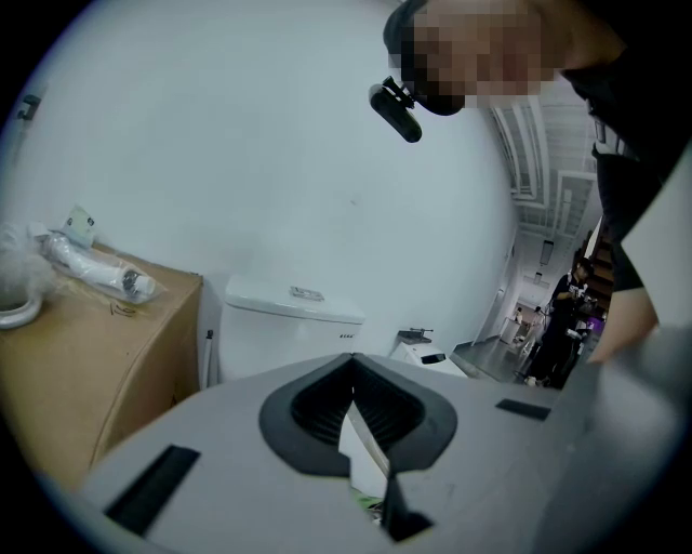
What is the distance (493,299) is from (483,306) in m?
0.511

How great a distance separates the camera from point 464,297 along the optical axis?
1.290 metres

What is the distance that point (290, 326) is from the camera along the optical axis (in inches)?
13.56

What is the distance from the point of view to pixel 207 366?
416mm

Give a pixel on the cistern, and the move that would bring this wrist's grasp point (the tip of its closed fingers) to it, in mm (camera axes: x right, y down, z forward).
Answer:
(291, 315), offset (-131, 34, 229)

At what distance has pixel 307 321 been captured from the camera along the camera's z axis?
1.188ft

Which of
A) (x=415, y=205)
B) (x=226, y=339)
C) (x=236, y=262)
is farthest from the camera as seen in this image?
(x=415, y=205)

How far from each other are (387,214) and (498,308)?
11.632 feet

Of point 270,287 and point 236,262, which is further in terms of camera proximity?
point 236,262

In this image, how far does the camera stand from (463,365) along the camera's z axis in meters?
1.466

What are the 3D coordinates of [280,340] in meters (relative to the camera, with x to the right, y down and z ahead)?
(-0.155, 0.150, 0.345)

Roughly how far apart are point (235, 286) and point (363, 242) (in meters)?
0.465

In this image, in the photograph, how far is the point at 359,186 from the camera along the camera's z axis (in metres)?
0.552

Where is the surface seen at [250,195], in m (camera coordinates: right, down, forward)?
(-0.281, -0.230, 0.400)

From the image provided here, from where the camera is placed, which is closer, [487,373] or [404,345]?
[404,345]

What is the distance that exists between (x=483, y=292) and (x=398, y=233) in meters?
1.716

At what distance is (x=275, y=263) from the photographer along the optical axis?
1.604ft

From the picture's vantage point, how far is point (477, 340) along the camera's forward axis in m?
2.145
